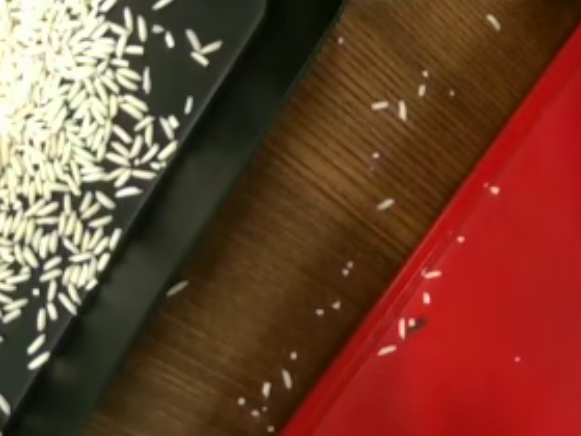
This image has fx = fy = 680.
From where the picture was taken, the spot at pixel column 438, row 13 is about 0.211 m away.
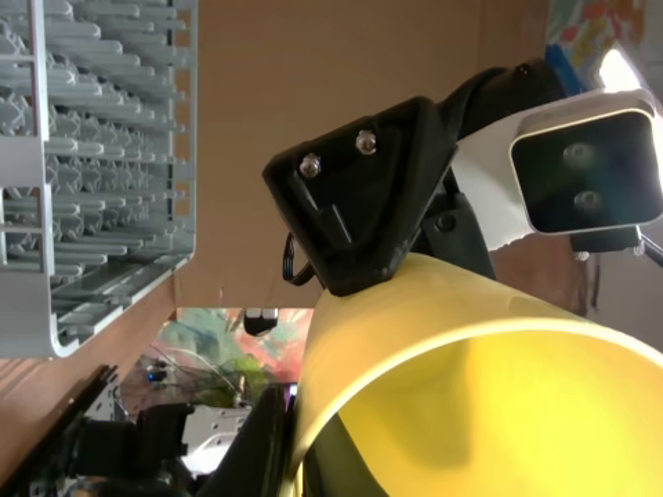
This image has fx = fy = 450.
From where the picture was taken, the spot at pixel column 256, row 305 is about 1.016 m away.
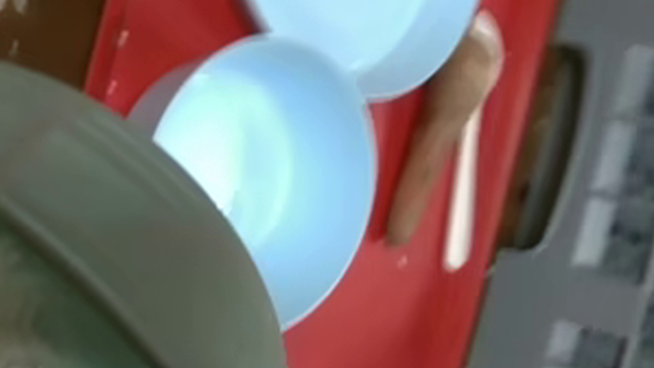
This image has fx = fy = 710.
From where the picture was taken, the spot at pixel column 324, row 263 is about 0.316 m away.
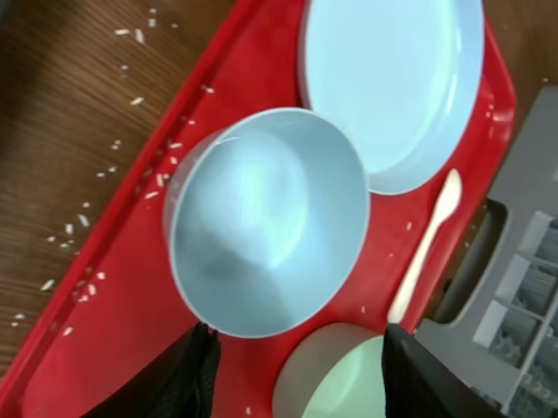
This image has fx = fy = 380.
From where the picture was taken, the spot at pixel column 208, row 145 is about 0.168 m away.
